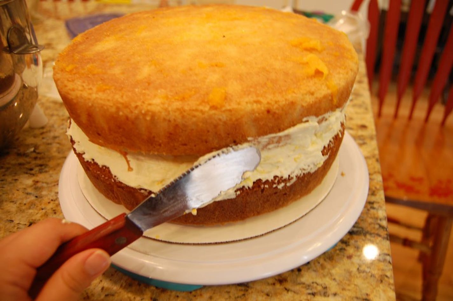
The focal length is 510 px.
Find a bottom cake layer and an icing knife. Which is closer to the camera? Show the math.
Bottom cake layer: pixel (223, 208), depth ≈ 40.2 cm
Icing knife: pixel (161, 206), depth ≈ 36.0 cm
Comparison: 36.0 < 40.2
Closer: icing knife
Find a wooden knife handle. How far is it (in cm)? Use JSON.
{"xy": [89, 240], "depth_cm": 34.2}
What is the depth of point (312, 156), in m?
0.40
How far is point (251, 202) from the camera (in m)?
0.41
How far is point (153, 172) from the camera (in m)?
0.39
